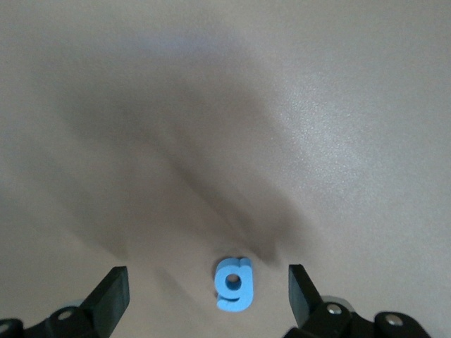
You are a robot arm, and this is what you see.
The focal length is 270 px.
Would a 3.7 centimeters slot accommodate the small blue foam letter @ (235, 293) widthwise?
Yes
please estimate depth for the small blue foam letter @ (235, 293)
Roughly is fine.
17 centimeters
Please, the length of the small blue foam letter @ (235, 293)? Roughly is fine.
3 centimeters
